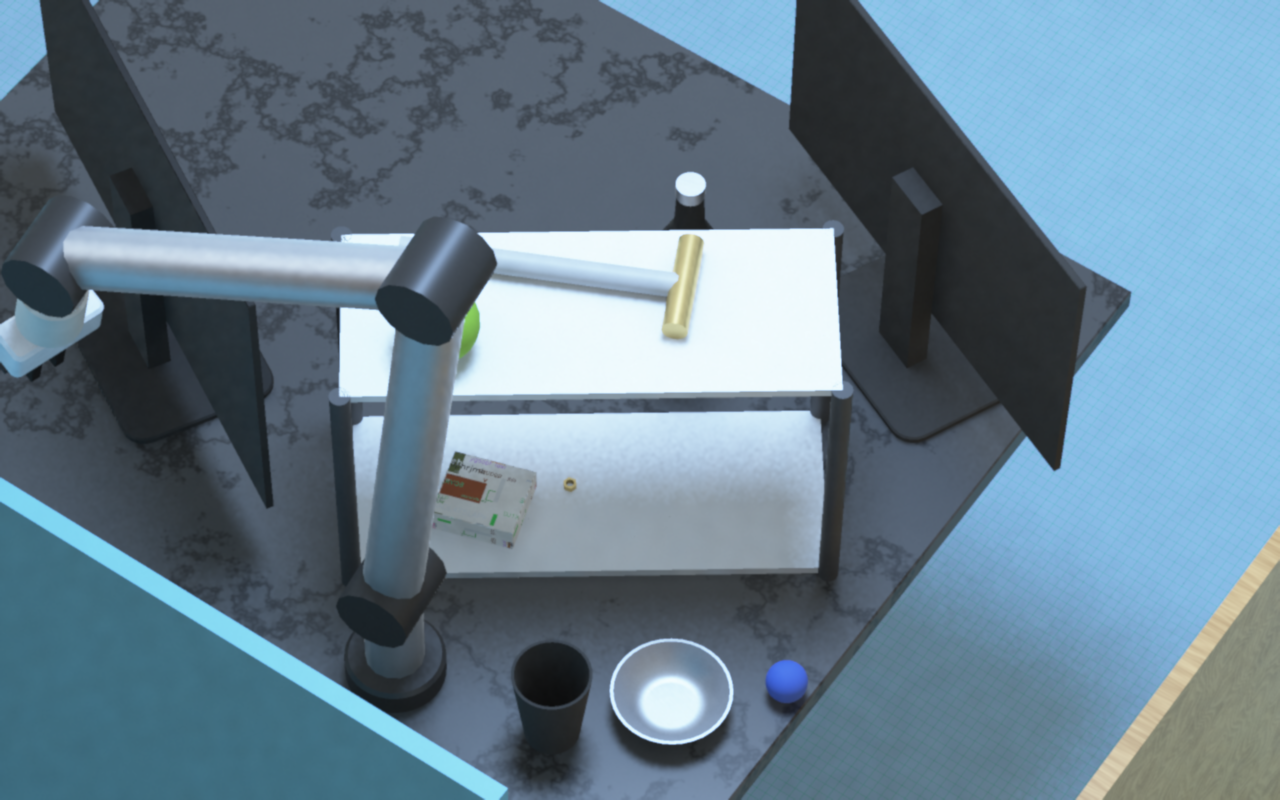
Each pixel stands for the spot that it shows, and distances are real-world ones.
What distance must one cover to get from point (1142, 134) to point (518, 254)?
1.662m

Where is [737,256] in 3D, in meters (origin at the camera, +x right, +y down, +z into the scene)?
(0.096, -0.142, 4.895)

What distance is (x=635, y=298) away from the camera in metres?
4.864

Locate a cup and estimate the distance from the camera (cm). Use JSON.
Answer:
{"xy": [551, 693], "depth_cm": 496.0}

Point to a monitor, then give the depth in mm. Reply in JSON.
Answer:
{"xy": [150, 337], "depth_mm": 5155}

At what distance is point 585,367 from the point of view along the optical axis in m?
4.816

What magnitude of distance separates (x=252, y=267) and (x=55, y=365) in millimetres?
449

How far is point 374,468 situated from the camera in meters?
5.130

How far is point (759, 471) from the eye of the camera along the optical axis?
202.10 inches

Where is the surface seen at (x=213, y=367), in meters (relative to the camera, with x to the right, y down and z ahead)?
(-0.431, -0.033, 5.007)

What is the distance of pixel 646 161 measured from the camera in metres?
5.374

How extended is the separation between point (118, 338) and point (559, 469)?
1.621 feet

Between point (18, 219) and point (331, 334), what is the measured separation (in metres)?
0.373

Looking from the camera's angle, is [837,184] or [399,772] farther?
[837,184]

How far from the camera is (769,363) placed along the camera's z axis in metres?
4.821

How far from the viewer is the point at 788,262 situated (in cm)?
489.1

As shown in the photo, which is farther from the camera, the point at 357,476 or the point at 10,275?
the point at 357,476

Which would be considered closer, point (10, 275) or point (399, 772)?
point (399, 772)

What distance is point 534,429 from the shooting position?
516.0 cm
